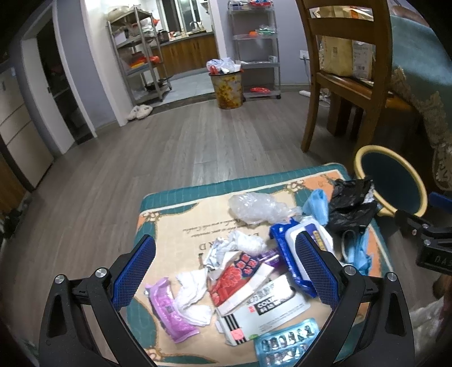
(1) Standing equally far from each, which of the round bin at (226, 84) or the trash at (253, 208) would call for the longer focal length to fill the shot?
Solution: the trash
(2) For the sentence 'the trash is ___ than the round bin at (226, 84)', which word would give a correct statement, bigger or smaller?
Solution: smaller
